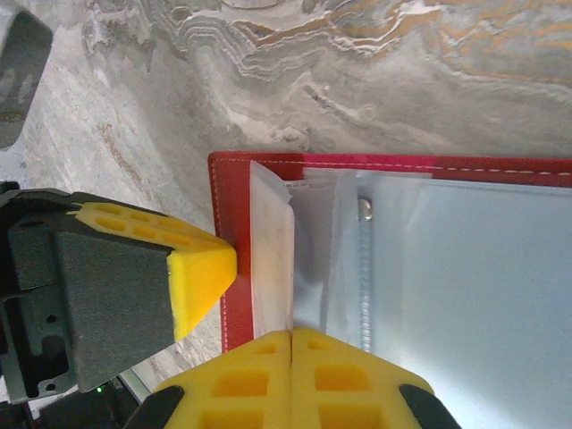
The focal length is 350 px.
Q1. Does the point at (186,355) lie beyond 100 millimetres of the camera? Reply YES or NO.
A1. YES.

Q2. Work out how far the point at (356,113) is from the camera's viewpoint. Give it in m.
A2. The point at (356,113) sits about 0.102 metres away.

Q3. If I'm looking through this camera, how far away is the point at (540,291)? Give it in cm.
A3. Close to 7.4 centimetres.

